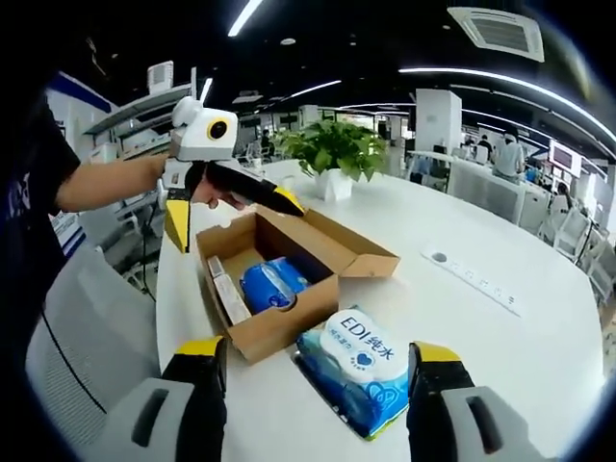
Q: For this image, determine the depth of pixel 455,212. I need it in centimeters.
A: 65.7cm.
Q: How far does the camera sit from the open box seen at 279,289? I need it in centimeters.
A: 27.8cm.
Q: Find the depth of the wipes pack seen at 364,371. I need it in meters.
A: 0.163m.
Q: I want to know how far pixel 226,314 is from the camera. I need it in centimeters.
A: 23.9cm.
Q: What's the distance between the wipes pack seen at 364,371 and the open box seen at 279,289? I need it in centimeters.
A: 16.1cm.
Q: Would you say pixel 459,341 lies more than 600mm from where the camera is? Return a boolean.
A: False
